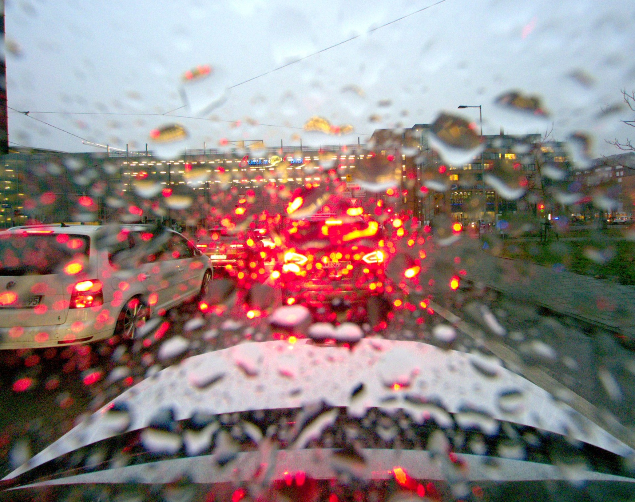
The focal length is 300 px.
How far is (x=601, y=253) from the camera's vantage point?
1098 cm

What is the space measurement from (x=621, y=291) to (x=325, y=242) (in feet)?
19.2

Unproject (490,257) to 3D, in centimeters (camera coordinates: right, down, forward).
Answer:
(639, 22, 1088)

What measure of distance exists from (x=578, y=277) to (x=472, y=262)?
3507mm

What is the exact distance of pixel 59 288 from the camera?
11.5 ft

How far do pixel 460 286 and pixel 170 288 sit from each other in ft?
21.8

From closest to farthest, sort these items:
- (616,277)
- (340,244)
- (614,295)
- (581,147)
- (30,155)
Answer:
(30,155), (340,244), (614,295), (616,277), (581,147)

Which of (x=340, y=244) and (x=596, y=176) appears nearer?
(x=340, y=244)

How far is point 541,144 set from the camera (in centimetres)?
1386

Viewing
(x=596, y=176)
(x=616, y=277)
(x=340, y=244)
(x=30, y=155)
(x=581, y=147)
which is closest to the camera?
(x=30, y=155)

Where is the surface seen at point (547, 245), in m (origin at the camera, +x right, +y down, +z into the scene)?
(10.90, -0.29, 13.86)

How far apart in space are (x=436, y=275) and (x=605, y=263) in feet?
15.6

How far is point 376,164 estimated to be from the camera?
1027 inches

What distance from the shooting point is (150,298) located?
4.60 metres

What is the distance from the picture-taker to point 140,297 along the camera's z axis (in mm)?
4248

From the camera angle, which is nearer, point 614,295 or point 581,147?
point 614,295

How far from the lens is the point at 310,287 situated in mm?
4789

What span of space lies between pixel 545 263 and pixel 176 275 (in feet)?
32.7

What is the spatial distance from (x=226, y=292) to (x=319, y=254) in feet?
20.2

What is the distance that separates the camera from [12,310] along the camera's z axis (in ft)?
11.3

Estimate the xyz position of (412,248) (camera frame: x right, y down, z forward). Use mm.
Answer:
(5251, -170, 16322)

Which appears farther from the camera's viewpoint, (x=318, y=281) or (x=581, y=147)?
(x=581, y=147)

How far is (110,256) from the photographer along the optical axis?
3746mm
